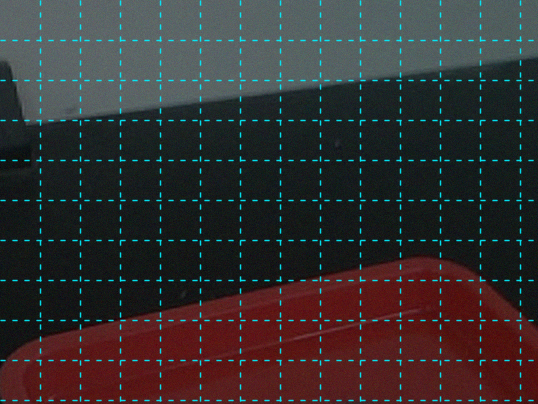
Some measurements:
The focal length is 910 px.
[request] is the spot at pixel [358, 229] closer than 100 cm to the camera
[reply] yep
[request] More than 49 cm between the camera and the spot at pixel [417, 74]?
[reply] yep
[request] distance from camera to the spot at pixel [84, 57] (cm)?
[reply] The depth is 86 cm.
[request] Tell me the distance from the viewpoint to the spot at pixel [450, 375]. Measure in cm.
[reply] Depth: 60 cm.
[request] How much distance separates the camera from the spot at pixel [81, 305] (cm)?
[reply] The spot at pixel [81, 305] sits about 63 cm away.
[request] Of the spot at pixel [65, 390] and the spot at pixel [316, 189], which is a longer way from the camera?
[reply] The spot at pixel [316, 189], I'd say.
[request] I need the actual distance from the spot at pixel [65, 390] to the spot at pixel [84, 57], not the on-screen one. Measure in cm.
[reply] approx 41 cm
